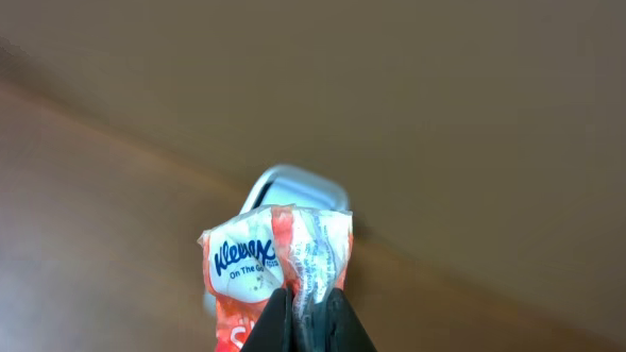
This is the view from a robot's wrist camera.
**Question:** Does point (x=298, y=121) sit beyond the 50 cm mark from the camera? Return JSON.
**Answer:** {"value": false}

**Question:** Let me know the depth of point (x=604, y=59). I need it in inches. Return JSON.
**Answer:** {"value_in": 9.9}

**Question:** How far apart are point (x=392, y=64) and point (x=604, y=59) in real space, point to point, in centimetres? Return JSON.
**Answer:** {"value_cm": 15.2}

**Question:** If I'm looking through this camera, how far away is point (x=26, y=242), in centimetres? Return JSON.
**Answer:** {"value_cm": 31.3}

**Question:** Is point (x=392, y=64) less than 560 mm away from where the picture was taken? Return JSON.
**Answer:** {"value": true}

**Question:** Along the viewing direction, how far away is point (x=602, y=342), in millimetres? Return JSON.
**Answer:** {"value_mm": 402}

